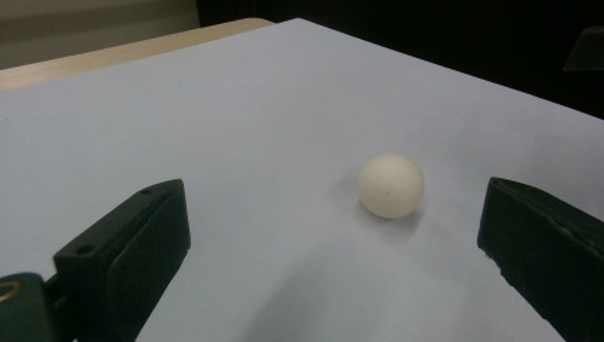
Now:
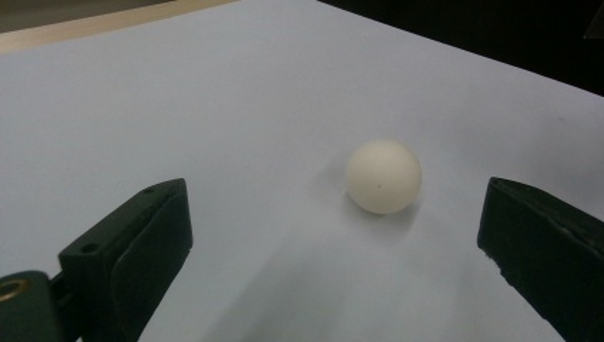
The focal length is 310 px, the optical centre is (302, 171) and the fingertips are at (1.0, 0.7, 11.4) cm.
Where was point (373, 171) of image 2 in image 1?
[383, 180]
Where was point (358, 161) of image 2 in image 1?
[369, 172]
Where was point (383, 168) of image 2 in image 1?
[392, 178]
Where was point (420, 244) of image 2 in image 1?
[425, 245]
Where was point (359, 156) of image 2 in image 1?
[370, 167]
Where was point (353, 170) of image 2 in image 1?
[365, 179]
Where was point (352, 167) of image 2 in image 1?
[364, 177]
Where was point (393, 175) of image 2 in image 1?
[401, 184]
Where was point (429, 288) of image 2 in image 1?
[433, 284]
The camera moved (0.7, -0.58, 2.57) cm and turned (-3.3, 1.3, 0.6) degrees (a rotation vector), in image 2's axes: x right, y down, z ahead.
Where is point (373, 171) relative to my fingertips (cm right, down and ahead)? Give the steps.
Same point in image 1: (383, 180)
Lens distortion: small
Without the rotation = (383, 180) rotated by (3.3, -1.3, -0.6) degrees = (376, 161)
Parallax in y = 161 - 171 = -10 px
Pixels from centre = 161 - 171 = -10 px
Depth = (focal length · move down - pixels from centre · move ahead) / parallax = (310 · (-0.58) - (-10) · 2.57) / (-10) = (-179.8 - (-25.7)) / (-10) = -154.1 / (-10) = 15.4 cm
Right of the camera = (x - centre x) · depth / focal length = (373 - 302) · 15.4 / 310 = 3.5 cm
Down from the camera = (y - centre y) · depth / focal length = (171 - 171) · 15.4 / 310 = 0.0 cm
From the fingertips = (right, down, depth) - fingertips = (3.5, 0.0, 15.4) - (1.0, 0.7, 11.4) = (2.5, -0.7, 4.0) cm
If I closed now, would that point be between the fingertips? no
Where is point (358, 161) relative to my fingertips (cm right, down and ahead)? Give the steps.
Same point in image 1: (369, 172)
Lens distortion: small
Without the rotation = (369, 172) rotated by (3.3, -1.3, -0.6) degrees = (362, 154)
Parallax in y = 154 - 161 = -7 px, too small to triangulate
Depth by eye ≈ 15.9 cm
Right of the camera = (x - centre x) · depth / focal length = (358 - 302) · 15.9 / 310 = 2.9 cm
Down from the camera = (y - centre y) · depth / focal length = (161 - 171) · 15.9 / 310 = -0.5 cm
From the fingertips = (right, down, depth) - fingertips = (2.9, -0.5, 15.9) - (1.0, 0.7, 11.4) = (1.9, -1.2, 4.5) cm
If I closed now, would that point be between the fingertips? no
